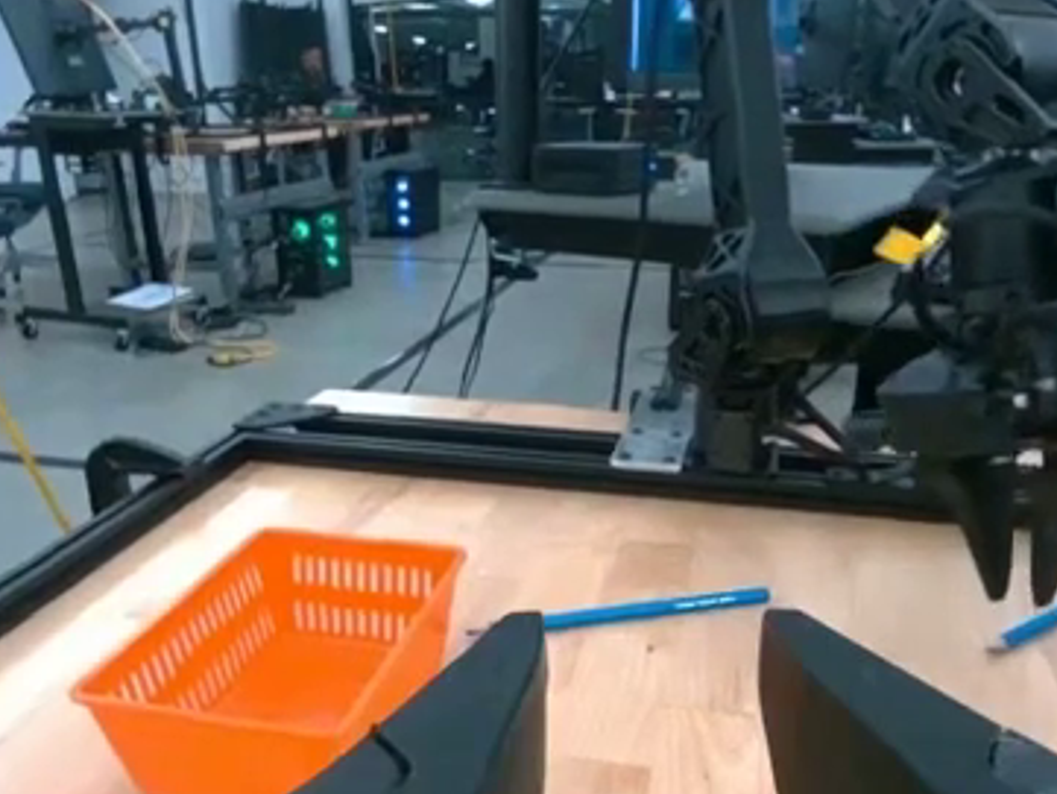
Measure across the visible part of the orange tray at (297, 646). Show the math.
Real size ≈ 16.3 cm
Edges: (135, 783), (416, 544)
Apparent size = sqrt((416 - 135)^2 + (783 - 544)^2) = 369 px
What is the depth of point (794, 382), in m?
0.655
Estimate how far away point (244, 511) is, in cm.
63.9
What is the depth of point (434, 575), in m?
0.469
